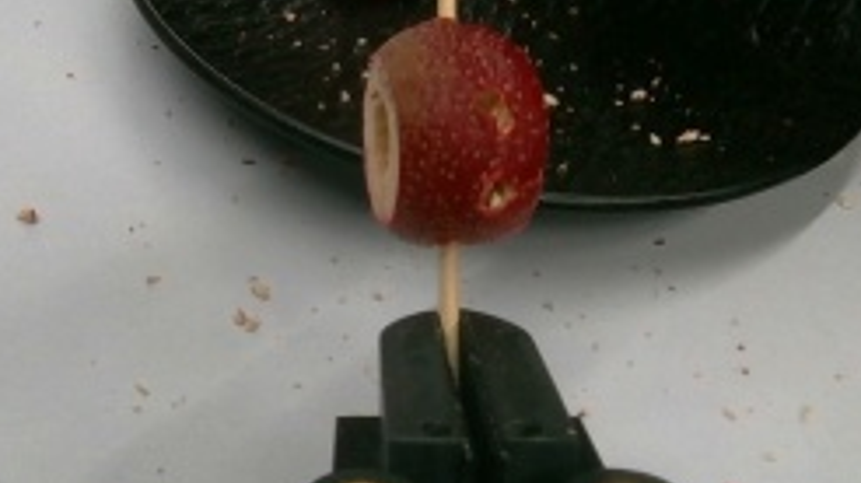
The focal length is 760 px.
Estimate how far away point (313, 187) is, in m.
0.177
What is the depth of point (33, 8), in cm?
20.4
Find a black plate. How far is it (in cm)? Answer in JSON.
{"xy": [698, 22], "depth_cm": 21.3}
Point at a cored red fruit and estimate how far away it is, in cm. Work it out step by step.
Pixel: (456, 138)
Edges: (456, 22), (456, 239)
Span in pixels = 239 − 22 = 217 px
Actual span ≈ 2.4 cm
Depth = focal length × actual span / span in pixels = 760 × 2.4 / 217 = 8.4 cm
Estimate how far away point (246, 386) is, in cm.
14.6
